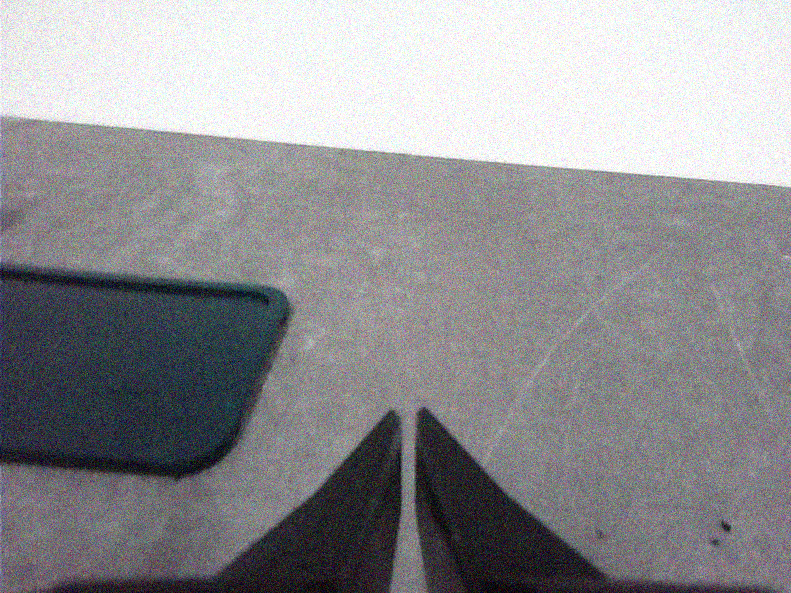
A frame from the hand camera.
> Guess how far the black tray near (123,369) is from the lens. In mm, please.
317
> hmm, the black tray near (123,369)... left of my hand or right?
left
